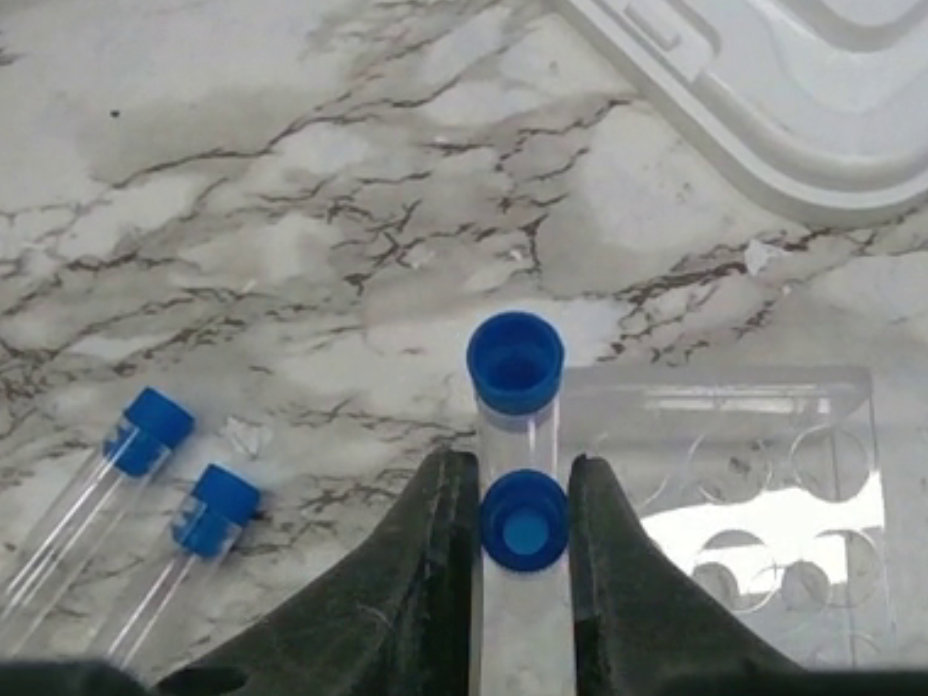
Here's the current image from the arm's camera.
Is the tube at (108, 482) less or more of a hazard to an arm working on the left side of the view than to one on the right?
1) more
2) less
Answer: 1
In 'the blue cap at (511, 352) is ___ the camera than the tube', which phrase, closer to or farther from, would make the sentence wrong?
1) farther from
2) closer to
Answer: 1
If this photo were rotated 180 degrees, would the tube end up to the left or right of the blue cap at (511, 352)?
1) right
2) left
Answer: 1
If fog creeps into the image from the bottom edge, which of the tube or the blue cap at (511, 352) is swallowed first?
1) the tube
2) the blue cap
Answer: 1
